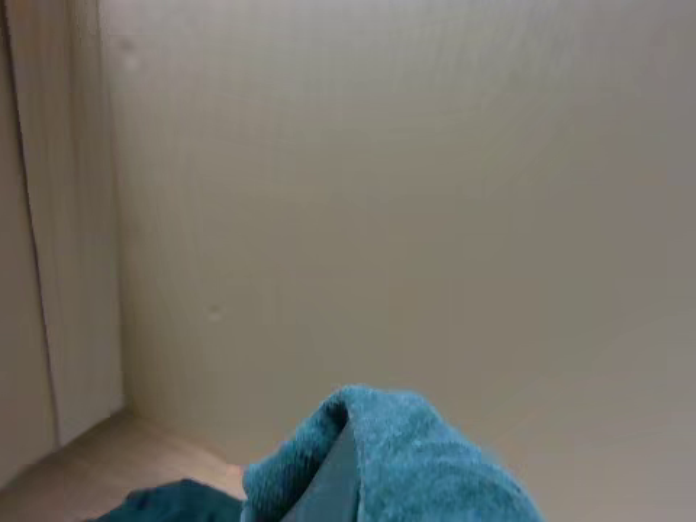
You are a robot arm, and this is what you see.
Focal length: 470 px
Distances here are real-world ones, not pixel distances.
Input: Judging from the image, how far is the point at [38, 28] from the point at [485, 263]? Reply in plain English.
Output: Looks like 56.8 cm.
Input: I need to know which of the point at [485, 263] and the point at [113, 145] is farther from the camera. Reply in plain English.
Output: The point at [113, 145] is further.
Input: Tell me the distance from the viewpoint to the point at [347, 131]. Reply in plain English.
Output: That's 48.5 cm.
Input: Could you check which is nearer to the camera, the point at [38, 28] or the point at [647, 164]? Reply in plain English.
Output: Should be the point at [647, 164].
